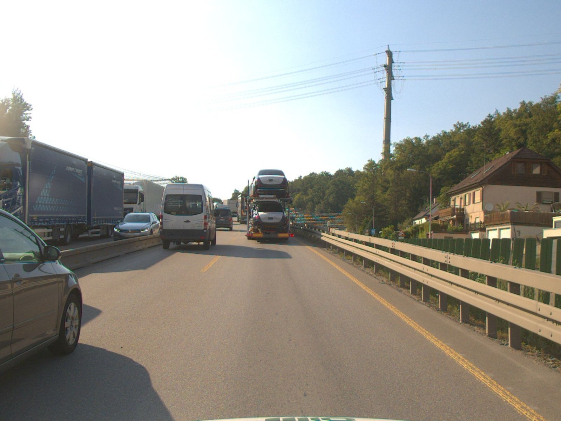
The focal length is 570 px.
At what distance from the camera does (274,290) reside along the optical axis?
37.0 feet

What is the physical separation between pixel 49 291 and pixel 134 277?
8010 mm

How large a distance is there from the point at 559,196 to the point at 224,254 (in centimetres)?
4856

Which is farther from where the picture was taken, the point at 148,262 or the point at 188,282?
the point at 148,262

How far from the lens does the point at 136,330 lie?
741 centimetres

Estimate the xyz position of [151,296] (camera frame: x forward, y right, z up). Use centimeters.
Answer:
(1031, -235, -149)

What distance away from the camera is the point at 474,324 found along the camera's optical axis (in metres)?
8.16

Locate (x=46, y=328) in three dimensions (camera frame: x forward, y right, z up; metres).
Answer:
(5.39, -2.23, -1.07)

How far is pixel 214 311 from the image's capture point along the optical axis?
8762 mm

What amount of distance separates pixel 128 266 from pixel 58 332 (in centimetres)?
1050

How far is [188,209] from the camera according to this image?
877 inches

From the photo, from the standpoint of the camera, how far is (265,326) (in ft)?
25.0

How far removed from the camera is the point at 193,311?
8.76 metres

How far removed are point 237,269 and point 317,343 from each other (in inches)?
344

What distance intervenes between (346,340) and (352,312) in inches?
77.7

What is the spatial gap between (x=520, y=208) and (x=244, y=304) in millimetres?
55069

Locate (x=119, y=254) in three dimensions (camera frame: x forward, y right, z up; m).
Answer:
(19.30, -5.48, -1.44)

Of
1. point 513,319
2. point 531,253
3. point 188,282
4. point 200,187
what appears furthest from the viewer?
point 200,187

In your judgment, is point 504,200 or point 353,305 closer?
point 353,305

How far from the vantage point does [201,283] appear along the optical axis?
12.1 metres

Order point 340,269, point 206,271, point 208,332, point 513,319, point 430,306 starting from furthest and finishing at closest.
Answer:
point 340,269
point 206,271
point 430,306
point 208,332
point 513,319

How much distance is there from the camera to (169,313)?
858cm

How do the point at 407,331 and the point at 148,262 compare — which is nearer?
the point at 407,331
